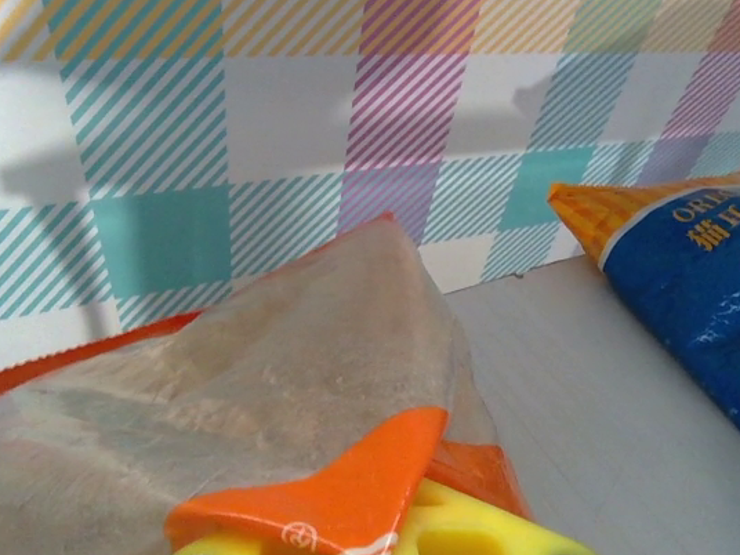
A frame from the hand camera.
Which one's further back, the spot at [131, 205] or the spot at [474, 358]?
the spot at [131, 205]
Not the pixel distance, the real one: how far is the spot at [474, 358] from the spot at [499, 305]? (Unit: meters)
approximately 0.047 meters
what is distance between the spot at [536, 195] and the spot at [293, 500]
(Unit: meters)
approximately 0.502 meters
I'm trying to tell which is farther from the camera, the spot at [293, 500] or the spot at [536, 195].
the spot at [536, 195]
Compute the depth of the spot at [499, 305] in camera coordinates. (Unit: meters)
approximately 0.309 meters
